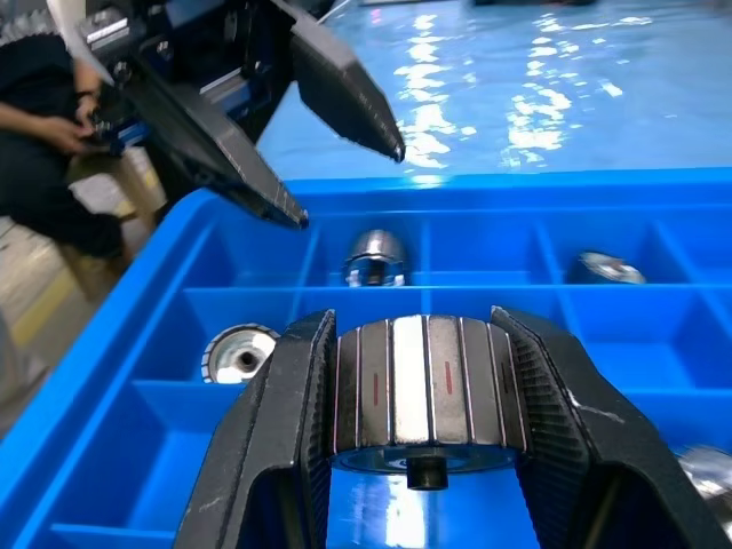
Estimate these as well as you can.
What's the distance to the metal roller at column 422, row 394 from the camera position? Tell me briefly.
Looks like 7.1 cm.

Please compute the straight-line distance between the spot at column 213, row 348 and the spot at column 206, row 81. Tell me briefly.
Around 9.9 cm.

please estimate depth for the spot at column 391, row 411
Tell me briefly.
Depth: 7.1 cm.

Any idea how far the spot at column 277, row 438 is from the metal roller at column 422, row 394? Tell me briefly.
It comes to 2.4 cm.

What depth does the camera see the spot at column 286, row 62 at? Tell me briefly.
Looks like 16.2 cm.

